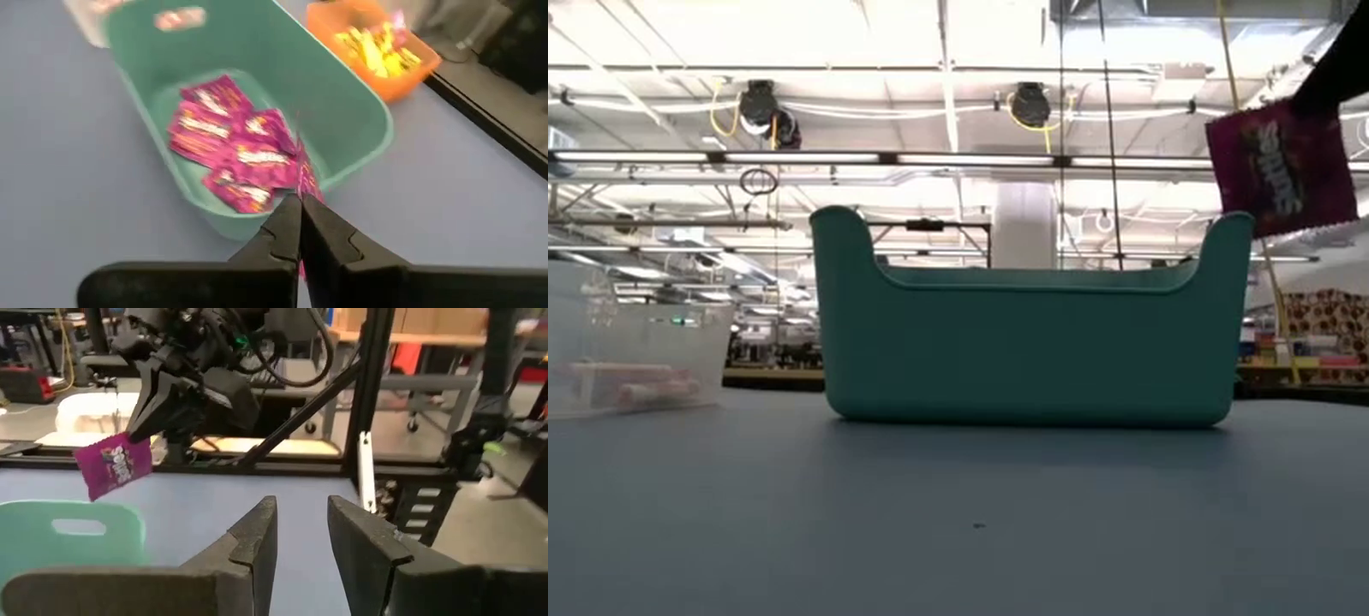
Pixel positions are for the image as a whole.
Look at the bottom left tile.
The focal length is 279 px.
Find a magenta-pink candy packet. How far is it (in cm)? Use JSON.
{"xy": [114, 466], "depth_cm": 27.6}
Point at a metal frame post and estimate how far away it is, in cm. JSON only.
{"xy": [368, 411], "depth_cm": 51.8}
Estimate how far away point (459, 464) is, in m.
0.588
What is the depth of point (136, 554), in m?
0.311
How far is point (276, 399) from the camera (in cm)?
89.8
